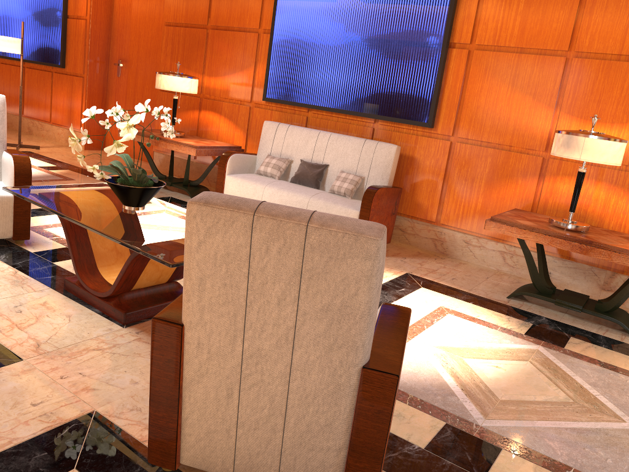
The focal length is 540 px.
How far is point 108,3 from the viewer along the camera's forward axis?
7838mm

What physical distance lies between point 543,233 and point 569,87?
4.49ft

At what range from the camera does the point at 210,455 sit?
171 centimetres

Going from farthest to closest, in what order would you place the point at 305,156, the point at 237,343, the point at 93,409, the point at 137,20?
the point at 137,20 → the point at 305,156 → the point at 93,409 → the point at 237,343

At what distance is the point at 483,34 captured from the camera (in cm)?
464

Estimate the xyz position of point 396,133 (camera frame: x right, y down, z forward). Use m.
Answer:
(0.78, -0.77, 5.18)

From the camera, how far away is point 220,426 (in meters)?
1.66

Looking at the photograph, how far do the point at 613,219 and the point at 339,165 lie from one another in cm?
236

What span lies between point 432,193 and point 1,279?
3.51 meters

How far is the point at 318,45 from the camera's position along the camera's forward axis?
18.1 ft

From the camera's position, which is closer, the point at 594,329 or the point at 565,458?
the point at 565,458

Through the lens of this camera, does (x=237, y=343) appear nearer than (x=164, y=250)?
Yes

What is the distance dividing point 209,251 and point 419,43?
4.00 m

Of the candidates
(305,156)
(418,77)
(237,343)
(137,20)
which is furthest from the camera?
(137,20)

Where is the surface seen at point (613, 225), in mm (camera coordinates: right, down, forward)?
(2327, 90, 4229)

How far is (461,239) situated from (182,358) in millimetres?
3786

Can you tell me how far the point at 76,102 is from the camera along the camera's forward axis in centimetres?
799

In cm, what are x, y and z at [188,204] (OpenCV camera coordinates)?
(-34, -3, 146)

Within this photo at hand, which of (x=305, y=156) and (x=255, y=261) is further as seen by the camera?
(x=305, y=156)

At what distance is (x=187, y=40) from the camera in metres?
6.60

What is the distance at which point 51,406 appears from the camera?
2.03 m

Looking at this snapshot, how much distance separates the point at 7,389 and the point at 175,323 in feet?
3.28

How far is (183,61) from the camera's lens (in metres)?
6.67
